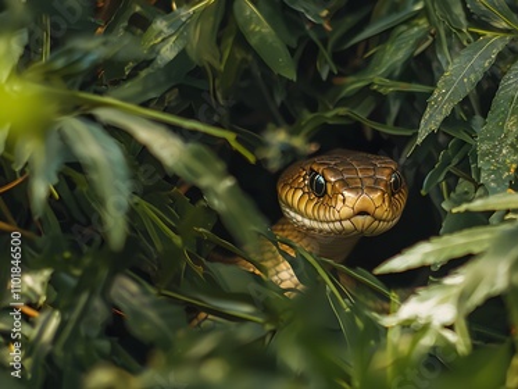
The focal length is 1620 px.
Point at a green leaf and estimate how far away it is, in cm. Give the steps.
Pixel: (195, 172)
Opposite edges: (96, 109), (263, 229)
Span in pixels = √((263 − 96)² + (229 − 109)²) = 206 px
Real span ≈ 4.8 cm
Distance from the camera = focal length × real span ÷ span in pixels = 1620 × 4.8 ÷ 206 = 37.7 cm
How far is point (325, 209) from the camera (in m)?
0.611
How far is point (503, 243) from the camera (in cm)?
36.9
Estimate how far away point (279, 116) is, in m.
0.572
